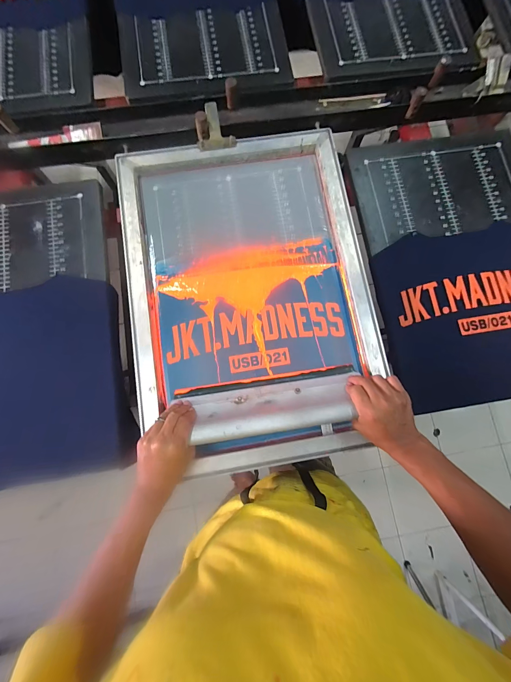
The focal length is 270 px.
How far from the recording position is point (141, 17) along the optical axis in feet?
2.13

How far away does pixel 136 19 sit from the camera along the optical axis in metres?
0.65

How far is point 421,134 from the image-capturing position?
0.64 m

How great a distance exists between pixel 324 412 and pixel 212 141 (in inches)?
23.13

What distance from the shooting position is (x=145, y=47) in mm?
633

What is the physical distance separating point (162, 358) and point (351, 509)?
431 millimetres

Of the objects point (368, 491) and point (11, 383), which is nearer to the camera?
point (11, 383)

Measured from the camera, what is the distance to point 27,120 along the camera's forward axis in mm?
579

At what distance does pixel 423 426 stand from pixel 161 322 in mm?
1278

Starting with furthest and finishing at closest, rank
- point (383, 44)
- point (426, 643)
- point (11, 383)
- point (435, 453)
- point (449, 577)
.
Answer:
1. point (449, 577)
2. point (383, 44)
3. point (11, 383)
4. point (435, 453)
5. point (426, 643)

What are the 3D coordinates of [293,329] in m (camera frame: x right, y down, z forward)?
(0.075, -0.022, 0.542)

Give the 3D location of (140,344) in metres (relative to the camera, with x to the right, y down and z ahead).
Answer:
(-0.215, 0.006, 0.503)

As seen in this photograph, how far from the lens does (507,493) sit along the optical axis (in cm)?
123.9

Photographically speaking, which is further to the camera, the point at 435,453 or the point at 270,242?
the point at 270,242

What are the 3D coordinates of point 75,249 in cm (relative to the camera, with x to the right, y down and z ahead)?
(-37.5, -19.0, 56.3)

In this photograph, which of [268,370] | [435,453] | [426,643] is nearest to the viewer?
[426,643]

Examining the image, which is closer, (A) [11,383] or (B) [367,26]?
(A) [11,383]

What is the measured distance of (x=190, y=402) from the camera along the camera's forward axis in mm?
471

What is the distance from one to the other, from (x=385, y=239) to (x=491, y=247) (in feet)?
0.73

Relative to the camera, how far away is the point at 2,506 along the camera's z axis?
1236mm

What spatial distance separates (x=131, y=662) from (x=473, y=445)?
1.69 meters

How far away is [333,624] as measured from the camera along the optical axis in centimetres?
20.7

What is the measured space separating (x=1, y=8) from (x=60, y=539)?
1.98 meters
